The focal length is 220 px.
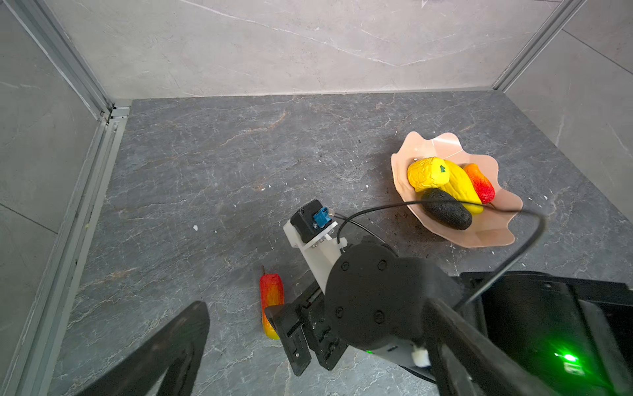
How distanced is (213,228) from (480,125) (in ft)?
2.497

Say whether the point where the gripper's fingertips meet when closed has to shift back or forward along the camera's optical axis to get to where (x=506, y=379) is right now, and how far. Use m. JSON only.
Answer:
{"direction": "back", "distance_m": 0.037}

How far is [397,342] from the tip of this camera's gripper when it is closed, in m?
0.050

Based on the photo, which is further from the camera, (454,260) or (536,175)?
(536,175)

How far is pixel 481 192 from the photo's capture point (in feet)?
1.453

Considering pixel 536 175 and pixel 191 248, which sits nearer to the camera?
pixel 191 248

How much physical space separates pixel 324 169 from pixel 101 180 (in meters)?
0.421

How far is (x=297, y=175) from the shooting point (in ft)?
1.517

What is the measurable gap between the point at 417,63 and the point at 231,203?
622mm

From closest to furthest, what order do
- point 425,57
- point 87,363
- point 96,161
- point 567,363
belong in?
point 567,363
point 87,363
point 96,161
point 425,57

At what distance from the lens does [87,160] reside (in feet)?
1.464

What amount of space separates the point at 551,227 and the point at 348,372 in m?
0.528

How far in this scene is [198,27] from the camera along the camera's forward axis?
444mm

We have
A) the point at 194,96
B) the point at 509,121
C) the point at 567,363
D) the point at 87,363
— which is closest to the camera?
the point at 567,363

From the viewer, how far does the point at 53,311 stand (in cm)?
29.7

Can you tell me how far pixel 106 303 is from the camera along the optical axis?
1.012ft

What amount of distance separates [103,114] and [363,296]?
2.130 feet

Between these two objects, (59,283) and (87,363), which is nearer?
(87,363)

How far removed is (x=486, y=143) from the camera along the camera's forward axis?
61.6cm

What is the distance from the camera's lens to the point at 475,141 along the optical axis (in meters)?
0.615

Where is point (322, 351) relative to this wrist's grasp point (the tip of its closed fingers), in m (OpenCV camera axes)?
(0.007, 0.097, 0.124)

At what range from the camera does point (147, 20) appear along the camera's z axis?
0.417 m

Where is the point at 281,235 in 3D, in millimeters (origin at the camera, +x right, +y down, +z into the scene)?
(-61, 73, 391)

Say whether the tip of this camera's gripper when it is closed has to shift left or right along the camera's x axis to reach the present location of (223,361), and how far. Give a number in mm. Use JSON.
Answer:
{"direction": "left", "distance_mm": 121}

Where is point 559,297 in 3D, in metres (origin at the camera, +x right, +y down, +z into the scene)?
(0.135, 0.055, 0.122)

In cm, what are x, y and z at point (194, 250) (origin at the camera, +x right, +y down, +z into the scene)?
(-19.7, 9.0, 35.9)

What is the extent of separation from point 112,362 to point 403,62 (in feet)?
2.670
